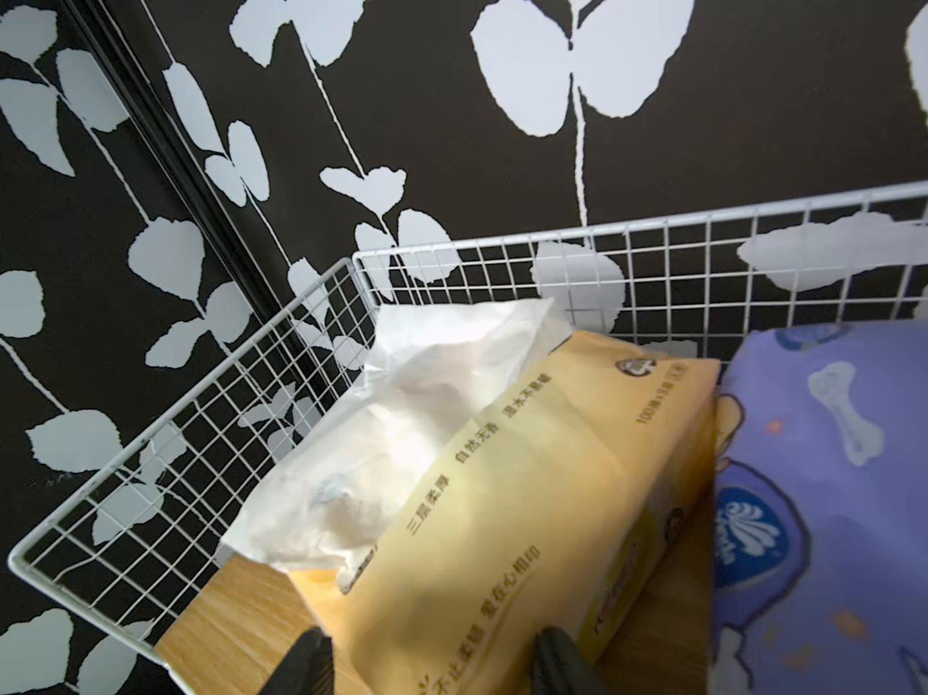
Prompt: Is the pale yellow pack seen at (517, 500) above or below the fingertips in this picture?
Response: Above.

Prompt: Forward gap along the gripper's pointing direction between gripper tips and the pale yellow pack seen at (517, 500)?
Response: 0.8 in.

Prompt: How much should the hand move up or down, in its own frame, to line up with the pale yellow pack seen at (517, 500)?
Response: 0.8 in up.

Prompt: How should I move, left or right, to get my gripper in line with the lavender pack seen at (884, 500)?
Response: Right.

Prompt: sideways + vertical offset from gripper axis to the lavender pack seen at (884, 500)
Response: 3.6 in right, then 1.3 in up.

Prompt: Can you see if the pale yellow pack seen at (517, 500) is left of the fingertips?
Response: No.

